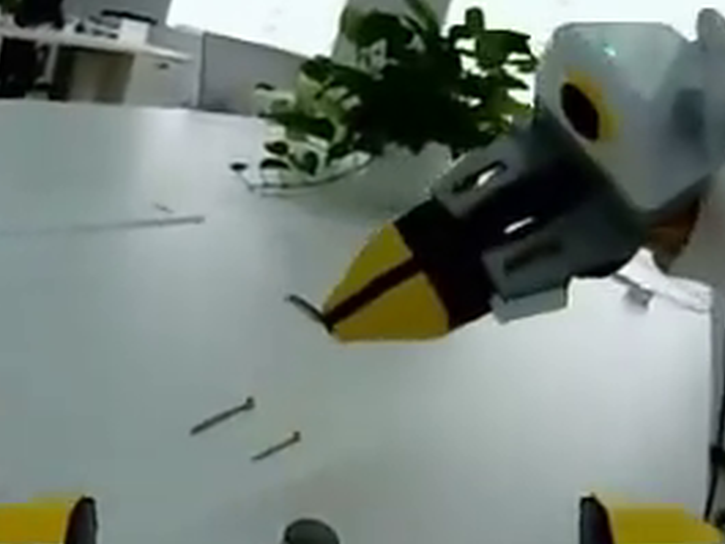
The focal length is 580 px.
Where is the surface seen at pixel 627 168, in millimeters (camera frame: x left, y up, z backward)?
(-96, 37, -192)

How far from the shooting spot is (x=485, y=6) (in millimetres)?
2585

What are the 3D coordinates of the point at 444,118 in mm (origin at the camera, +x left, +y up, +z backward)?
(-132, 241, -889)

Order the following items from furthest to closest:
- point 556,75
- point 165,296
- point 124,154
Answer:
point 124,154 → point 165,296 → point 556,75

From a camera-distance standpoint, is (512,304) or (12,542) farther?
(512,304)

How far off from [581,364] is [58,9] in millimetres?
3687

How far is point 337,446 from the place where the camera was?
338 mm

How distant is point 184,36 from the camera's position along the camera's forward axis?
3.809 meters

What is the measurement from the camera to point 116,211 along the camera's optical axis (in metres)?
0.567

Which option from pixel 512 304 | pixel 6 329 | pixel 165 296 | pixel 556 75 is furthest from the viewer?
pixel 165 296

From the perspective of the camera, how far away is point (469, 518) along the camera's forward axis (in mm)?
309

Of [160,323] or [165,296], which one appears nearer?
[160,323]

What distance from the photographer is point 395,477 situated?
326 millimetres

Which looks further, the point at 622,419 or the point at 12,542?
the point at 622,419

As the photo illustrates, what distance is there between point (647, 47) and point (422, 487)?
26.1cm

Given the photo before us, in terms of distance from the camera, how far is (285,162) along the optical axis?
0.798m

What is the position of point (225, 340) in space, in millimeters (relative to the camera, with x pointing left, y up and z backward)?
(98, -50, -408)

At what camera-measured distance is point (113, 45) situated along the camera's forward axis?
9.683 ft

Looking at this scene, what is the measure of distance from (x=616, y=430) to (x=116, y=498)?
0.405 meters

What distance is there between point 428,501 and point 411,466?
0.100 ft

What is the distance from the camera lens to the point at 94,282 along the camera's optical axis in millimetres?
421

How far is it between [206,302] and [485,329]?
0.290 metres

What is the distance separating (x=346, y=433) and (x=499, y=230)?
17.5 cm
